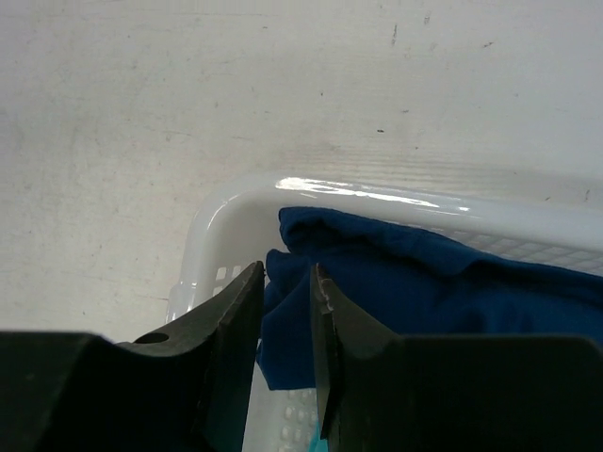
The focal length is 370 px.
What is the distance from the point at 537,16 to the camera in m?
0.246

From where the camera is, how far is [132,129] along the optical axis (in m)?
0.300

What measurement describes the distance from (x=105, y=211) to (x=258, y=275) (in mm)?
226

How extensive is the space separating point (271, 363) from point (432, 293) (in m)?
0.078

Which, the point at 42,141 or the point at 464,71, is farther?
the point at 42,141

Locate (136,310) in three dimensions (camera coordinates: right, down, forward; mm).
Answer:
(-136, 65, 301)

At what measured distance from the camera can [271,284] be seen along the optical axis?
0.163 meters

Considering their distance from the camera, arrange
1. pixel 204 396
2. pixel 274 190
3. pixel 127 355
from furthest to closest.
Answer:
pixel 274 190
pixel 204 396
pixel 127 355

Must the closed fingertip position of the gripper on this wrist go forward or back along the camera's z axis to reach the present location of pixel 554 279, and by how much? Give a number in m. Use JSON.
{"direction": "forward", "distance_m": 0.021}

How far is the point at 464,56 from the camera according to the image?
0.835ft

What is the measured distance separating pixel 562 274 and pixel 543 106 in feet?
0.444

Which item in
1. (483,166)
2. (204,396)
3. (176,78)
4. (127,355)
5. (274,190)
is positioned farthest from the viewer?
(176,78)

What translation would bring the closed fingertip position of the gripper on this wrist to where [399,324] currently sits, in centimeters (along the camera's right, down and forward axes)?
(4.9, 2.4, 1.2)

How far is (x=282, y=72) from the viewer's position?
27.8 cm

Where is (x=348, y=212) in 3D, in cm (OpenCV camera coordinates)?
(2.0, -0.8, 15.7)

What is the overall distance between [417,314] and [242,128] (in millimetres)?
195

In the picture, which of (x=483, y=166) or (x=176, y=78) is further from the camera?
(x=176, y=78)

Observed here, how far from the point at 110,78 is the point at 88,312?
0.646ft

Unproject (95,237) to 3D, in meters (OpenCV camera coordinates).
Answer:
(-0.173, 0.005, 0.307)

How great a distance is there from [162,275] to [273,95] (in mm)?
167

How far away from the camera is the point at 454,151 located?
25.6cm

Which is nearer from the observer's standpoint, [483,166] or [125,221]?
[483,166]

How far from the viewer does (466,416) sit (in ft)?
0.101

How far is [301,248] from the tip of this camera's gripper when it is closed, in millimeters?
16

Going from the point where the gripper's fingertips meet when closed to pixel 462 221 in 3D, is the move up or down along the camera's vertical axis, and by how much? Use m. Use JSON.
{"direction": "up", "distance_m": 0.021}

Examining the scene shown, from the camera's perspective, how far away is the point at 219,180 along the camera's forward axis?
287 millimetres

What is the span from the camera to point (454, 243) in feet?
0.522
